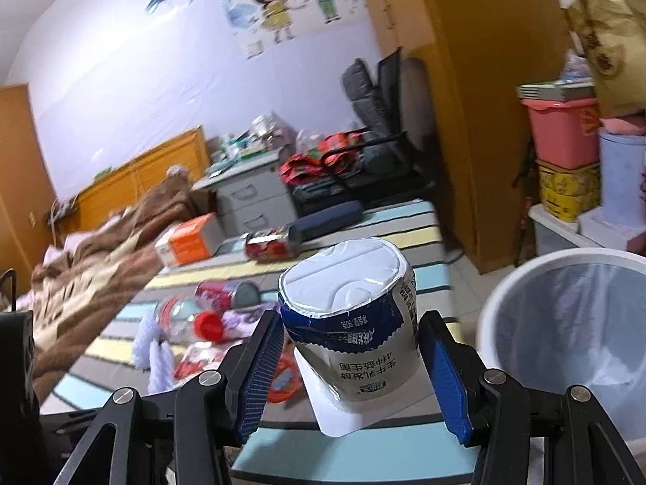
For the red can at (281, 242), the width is 4.8 cm.
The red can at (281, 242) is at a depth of 45.5 cm.
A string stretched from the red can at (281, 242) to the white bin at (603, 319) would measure 45.6 cm.
